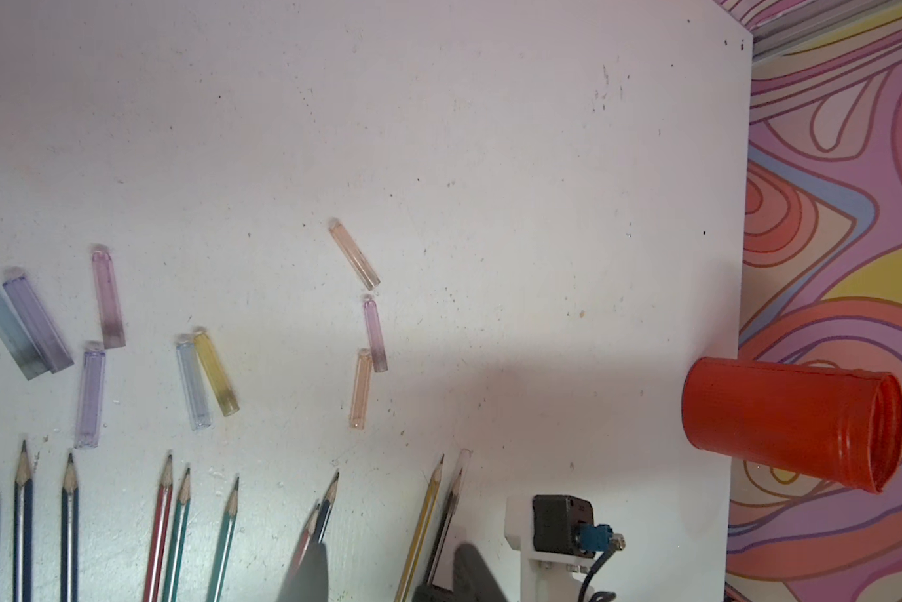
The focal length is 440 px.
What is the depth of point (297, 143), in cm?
28.6
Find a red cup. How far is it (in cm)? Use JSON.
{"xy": [804, 420], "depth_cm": 41.4}
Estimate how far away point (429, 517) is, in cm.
33.7
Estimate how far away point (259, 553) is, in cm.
27.6
